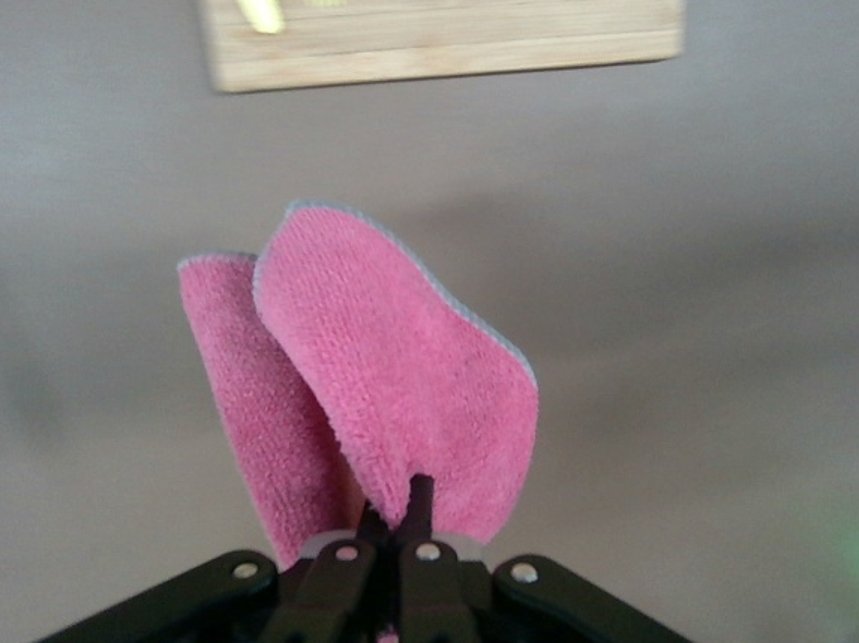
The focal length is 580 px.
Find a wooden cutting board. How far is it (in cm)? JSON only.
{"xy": [430, 11], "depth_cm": 39.0}
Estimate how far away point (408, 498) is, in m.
0.145
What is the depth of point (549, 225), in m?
0.460
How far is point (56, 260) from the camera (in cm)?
40.8
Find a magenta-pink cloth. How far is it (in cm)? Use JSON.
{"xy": [425, 393], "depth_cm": 16.9}
